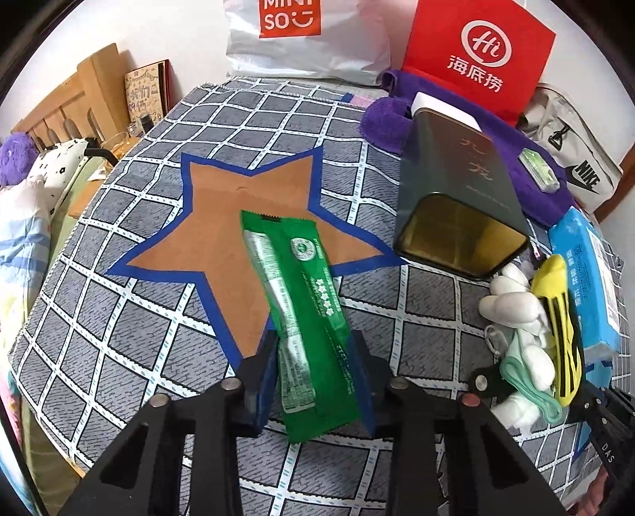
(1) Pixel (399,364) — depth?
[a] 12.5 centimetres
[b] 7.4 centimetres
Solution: [a]
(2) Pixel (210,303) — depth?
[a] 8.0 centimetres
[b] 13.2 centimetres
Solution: [b]
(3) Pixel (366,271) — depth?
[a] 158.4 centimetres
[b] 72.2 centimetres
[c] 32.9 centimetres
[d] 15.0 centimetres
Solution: [d]
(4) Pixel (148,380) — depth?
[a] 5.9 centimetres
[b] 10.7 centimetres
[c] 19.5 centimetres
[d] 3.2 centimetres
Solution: [b]
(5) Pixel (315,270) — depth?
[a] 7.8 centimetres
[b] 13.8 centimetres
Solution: [b]
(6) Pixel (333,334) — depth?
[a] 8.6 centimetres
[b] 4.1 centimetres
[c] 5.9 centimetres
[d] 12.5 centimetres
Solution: [d]
